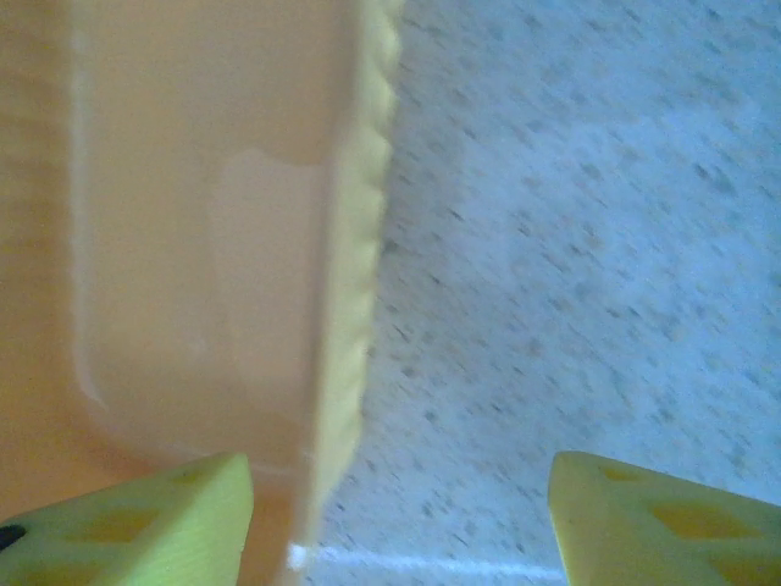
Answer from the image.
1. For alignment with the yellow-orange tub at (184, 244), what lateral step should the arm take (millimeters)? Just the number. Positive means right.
-84
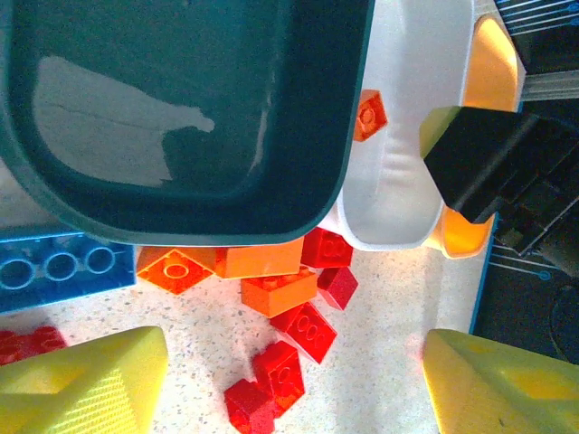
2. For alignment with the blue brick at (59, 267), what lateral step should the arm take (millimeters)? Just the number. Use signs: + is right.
-105
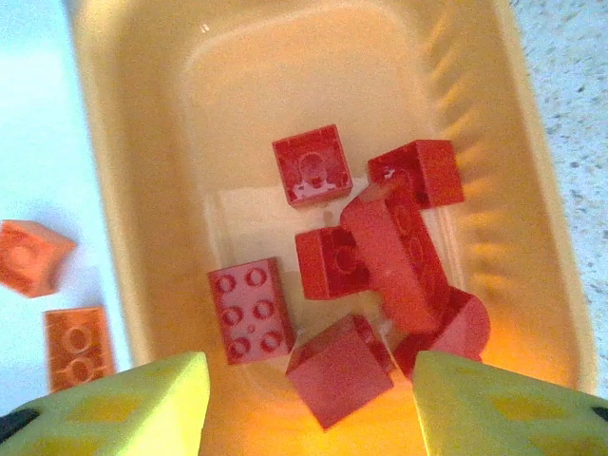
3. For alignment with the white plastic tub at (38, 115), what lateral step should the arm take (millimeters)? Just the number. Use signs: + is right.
-156
